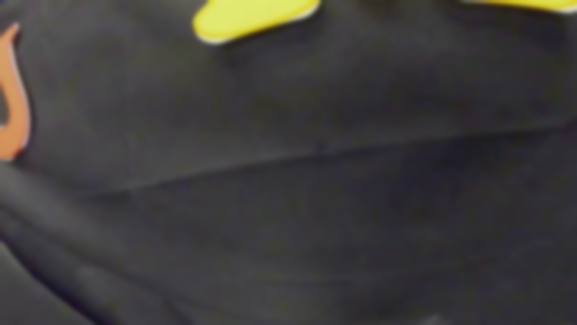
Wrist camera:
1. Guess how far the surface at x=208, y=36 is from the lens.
approximately 279 millimeters
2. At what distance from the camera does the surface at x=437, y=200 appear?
approximately 366 millimeters
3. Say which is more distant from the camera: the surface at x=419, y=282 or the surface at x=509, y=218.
the surface at x=419, y=282
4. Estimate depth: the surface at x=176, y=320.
approximately 862 millimeters
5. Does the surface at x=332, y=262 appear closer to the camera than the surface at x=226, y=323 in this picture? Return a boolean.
true
